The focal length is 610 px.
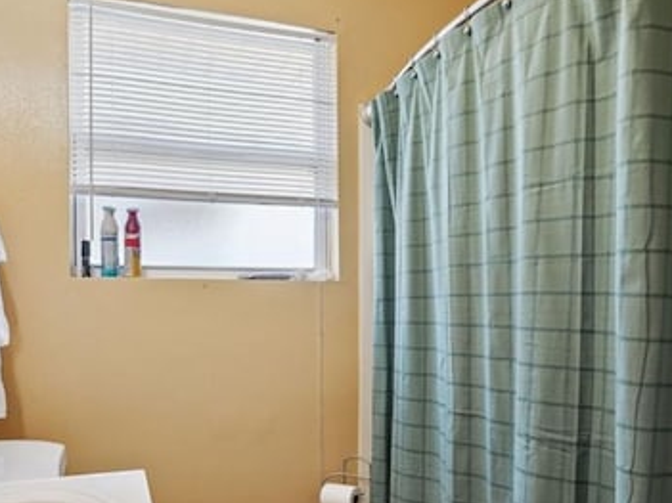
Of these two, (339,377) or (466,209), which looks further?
(339,377)

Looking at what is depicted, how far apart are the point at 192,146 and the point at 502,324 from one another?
1.23 metres

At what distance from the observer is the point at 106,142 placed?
201 cm

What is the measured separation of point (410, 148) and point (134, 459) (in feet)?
4.25

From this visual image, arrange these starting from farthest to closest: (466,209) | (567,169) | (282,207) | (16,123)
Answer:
(282,207) > (16,123) > (466,209) > (567,169)

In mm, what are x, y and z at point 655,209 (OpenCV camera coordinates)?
(540, -68, 1055)

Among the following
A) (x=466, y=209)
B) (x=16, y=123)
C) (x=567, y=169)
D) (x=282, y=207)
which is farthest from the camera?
(x=282, y=207)

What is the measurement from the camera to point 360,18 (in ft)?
7.53

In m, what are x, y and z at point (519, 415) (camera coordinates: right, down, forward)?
(0.40, 0.36, 1.32)

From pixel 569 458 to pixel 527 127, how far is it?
0.70 m

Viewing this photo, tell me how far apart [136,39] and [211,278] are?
0.82 meters

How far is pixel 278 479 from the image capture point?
6.75ft

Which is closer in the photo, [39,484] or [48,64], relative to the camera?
[39,484]

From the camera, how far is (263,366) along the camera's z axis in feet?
6.77

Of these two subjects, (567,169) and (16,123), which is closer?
(567,169)

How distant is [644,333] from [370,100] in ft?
4.85

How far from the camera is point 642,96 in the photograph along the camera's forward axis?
1.07 m

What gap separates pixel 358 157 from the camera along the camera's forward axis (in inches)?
88.5

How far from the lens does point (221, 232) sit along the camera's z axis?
2.16 metres

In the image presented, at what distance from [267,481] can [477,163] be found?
4.14ft

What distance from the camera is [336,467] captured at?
2.14 m

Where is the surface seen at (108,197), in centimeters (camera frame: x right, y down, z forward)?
(-75, -17, 202)

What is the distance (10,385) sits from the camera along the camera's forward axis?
1790 mm
